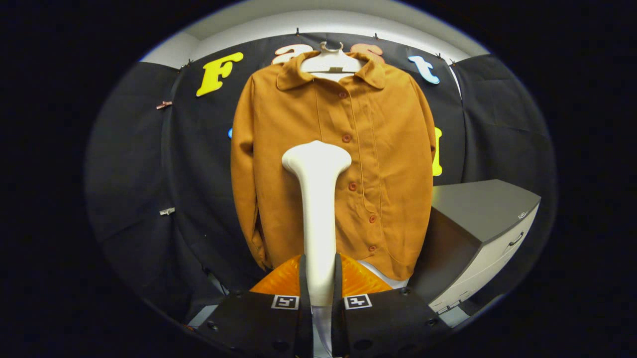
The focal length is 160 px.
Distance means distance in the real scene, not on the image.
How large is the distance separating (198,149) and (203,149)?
0.127 feet

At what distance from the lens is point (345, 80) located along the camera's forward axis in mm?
255

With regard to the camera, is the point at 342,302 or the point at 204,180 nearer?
the point at 342,302

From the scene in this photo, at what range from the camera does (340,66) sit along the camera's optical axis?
10.17 inches

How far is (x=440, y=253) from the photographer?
236mm

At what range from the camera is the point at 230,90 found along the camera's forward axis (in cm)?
56.0

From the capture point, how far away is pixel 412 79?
0.265 m

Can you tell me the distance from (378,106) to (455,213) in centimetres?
28.7

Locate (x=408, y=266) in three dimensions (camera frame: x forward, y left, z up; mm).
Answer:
(290, -198, -211)

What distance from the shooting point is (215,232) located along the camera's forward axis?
74.9 cm

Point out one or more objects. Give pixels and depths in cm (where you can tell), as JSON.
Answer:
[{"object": "orange jacket", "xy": [375, 156], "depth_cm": 28.1}, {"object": "grey cabinet", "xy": [478, 223]}, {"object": "white hanger", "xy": [330, 61]}, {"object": "garment steamer", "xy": [317, 199]}]

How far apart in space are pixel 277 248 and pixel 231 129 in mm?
621

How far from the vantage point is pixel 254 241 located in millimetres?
330

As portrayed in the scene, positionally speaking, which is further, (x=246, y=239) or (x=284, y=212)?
(x=246, y=239)

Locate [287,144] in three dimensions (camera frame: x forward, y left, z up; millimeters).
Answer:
(280, 62, 84)

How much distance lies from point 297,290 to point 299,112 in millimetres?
299

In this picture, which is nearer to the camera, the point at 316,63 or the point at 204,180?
the point at 316,63

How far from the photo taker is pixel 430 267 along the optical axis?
0.259 metres
